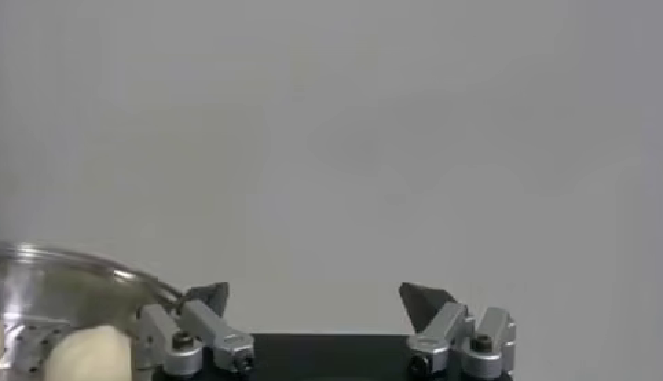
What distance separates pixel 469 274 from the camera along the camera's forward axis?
461 mm

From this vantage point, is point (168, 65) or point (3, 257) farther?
point (168, 65)

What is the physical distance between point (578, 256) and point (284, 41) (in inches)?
16.97

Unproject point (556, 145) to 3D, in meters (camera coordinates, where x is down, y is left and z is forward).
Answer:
(-0.041, -0.204, 0.431)

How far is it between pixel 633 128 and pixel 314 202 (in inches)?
12.85

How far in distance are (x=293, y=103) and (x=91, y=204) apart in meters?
0.477

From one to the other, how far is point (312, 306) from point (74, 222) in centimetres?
55.2

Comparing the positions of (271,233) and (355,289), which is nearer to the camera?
(355,289)

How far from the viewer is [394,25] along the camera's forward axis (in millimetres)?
528

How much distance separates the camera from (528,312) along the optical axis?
0.434 m

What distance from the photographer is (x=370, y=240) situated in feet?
1.701

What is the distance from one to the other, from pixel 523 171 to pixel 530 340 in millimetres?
156

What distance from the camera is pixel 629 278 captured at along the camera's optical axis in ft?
1.316

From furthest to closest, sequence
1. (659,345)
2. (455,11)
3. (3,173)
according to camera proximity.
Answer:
(3,173)
(455,11)
(659,345)

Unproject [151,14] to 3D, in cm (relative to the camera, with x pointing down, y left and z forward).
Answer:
(-30.6, 31.2, 76.5)

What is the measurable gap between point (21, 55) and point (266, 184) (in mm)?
723

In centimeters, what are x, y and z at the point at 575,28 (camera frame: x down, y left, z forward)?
(-15.0, -22.4, 43.6)

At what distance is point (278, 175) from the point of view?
598 millimetres

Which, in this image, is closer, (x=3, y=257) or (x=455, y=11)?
(x=3, y=257)

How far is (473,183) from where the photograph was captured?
46.7 centimetres

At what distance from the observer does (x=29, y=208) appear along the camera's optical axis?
2.976ft

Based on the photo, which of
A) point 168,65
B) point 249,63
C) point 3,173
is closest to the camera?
point 249,63

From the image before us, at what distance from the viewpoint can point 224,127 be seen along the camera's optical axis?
26.02 inches
